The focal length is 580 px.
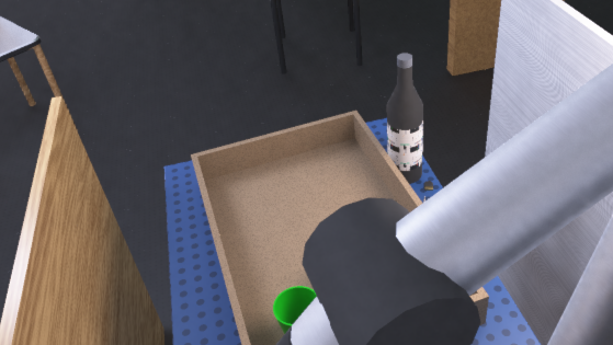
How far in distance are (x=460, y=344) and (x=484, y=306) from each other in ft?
1.949

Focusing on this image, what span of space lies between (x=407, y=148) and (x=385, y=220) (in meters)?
0.821

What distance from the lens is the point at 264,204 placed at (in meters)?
1.285

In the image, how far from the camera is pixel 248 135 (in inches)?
99.46

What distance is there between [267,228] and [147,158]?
4.552 feet

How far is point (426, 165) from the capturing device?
132.6 cm

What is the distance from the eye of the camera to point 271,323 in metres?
1.046

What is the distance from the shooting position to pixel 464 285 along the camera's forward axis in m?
0.393

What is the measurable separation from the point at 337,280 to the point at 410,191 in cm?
78.0

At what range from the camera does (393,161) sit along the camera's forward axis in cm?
126.2

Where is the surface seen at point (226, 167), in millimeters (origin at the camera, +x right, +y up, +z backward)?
(-184, 13, -1365)

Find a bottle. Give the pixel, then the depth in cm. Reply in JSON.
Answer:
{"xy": [406, 123], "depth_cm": 117.8}

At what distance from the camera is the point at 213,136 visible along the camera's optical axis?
254.8 cm

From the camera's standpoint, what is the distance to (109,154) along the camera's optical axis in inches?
99.38

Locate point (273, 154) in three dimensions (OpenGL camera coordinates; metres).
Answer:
(-0.077, 0.042, -1.385)
